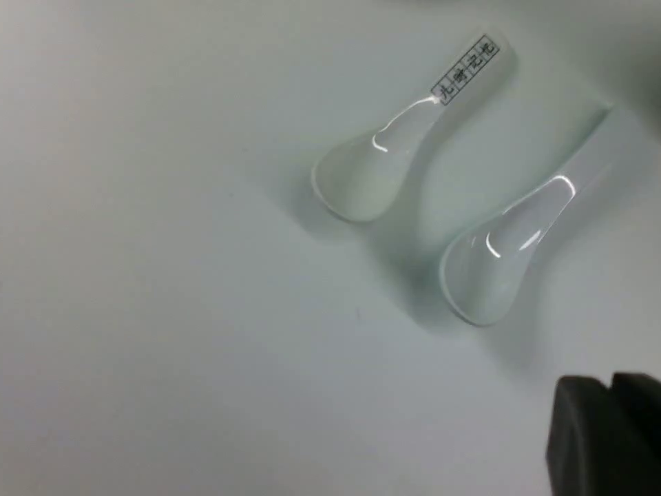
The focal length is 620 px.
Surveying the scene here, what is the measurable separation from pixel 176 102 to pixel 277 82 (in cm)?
4.8

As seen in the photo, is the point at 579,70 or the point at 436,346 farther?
the point at 579,70

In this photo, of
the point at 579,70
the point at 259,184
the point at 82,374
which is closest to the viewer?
the point at 82,374

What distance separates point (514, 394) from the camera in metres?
0.291

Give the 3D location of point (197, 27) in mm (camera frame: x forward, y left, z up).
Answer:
(305, 62, 104)

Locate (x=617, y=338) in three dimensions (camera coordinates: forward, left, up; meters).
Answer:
(0.301, -0.143, -0.045)

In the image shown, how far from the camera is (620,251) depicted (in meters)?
0.309

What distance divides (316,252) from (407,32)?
12.2 centimetres

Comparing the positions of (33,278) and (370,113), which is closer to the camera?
(33,278)

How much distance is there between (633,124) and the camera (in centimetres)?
32.1

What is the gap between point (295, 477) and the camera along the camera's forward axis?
275 mm

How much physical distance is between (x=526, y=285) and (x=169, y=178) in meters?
0.176

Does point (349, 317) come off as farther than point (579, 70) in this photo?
No

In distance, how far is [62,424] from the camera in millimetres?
270

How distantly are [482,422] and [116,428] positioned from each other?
16.2cm

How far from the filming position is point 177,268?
11.25 inches

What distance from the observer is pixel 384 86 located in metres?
0.310

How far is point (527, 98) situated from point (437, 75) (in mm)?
50

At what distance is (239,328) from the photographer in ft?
0.931

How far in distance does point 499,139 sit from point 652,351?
0.131 m

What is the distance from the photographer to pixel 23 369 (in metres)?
0.272

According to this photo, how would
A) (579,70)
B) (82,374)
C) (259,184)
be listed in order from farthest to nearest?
(579,70) → (259,184) → (82,374)

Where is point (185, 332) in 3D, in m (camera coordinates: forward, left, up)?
(0.281, 0.064, -0.037)
